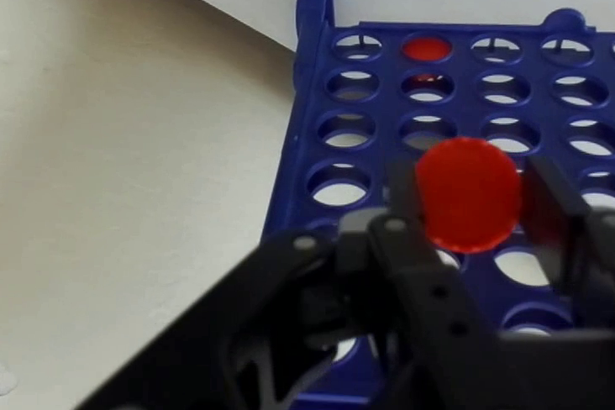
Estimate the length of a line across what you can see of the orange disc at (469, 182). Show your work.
Actual span ~ 3.0 cm
Opposite edges: (461, 137), (481, 251)
Apparent span = sqrt((481 - 461)**2 + (251 - 137)**2) = 116 px
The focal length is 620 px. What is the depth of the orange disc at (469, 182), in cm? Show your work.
Depth = focal length * actual span / apparent span = 620 * 3.0 / 116 = 16.0 cm
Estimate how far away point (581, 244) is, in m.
0.126
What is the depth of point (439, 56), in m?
0.300
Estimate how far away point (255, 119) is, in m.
0.406
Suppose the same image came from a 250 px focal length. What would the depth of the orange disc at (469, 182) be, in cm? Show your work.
Depth = focal length * actual span / apparent span = 250 * 3.0 / 116 = 6.5 cm
